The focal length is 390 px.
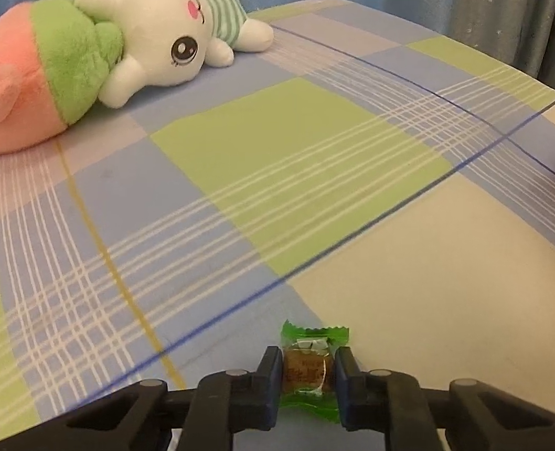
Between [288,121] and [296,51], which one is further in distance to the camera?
[296,51]

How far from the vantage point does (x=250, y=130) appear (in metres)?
0.289

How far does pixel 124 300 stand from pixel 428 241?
0.170 meters

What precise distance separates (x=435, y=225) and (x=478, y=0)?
42.51 inches

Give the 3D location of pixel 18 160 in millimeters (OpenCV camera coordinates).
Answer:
(-241, -65, 302)

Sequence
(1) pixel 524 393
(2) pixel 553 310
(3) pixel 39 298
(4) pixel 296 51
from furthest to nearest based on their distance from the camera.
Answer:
(4) pixel 296 51 > (3) pixel 39 298 > (2) pixel 553 310 > (1) pixel 524 393

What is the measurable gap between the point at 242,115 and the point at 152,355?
0.201 m

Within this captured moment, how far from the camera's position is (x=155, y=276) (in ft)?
0.671

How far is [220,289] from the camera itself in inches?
7.73

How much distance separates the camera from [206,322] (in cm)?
18.4

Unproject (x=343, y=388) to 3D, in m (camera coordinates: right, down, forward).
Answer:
(0.018, 0.046, 0.103)

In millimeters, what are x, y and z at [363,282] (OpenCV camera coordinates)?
(43, 29, 194)

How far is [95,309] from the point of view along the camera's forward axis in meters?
0.192

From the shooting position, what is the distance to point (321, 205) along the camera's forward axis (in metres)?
0.232

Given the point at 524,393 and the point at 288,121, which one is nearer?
the point at 524,393

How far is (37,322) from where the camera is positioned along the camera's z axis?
188 millimetres

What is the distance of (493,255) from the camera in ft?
0.653

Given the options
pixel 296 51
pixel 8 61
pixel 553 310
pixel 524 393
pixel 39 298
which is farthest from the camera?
pixel 296 51

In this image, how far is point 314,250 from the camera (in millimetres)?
210

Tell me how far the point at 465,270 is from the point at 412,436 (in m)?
0.150

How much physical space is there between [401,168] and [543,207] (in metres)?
0.105

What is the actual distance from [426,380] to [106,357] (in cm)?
15.3

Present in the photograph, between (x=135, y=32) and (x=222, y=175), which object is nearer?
(x=222, y=175)
